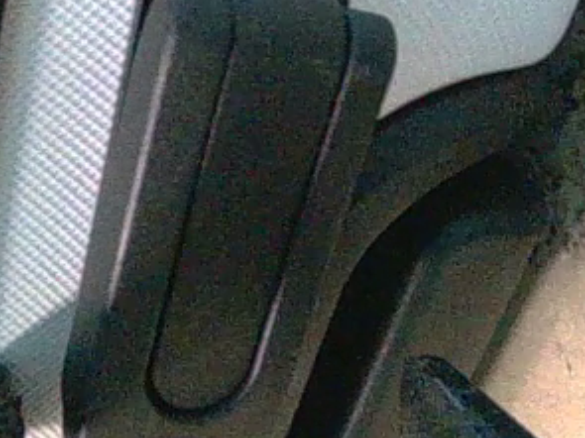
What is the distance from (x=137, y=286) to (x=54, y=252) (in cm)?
1.3

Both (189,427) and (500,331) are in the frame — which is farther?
(500,331)

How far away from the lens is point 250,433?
0.094 m

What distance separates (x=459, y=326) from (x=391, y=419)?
17mm

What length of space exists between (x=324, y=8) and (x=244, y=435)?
0.050 meters

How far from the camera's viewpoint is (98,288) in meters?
0.082

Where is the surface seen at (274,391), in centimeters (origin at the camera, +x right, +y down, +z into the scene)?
(-0.2, 2.0, 9.3)

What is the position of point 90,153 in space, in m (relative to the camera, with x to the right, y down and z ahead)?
(-0.022, -0.007, 0.083)

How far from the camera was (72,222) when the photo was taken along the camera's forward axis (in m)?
0.085

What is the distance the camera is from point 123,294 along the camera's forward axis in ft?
0.261

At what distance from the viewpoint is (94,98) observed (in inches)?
3.19

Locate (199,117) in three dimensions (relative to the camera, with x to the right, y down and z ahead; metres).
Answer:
(-0.009, -0.010, 0.074)

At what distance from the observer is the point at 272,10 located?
0.074 m

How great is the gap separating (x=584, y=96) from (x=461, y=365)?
1.76 inches

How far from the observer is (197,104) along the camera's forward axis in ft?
0.242

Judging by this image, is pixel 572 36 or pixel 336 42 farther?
pixel 572 36

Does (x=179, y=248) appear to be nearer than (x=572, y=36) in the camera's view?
Yes

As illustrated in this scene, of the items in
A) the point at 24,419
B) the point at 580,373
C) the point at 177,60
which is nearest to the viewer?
the point at 177,60

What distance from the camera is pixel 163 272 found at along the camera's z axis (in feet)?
0.263

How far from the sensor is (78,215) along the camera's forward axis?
85 mm

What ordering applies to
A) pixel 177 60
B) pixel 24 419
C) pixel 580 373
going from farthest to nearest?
pixel 580 373
pixel 24 419
pixel 177 60
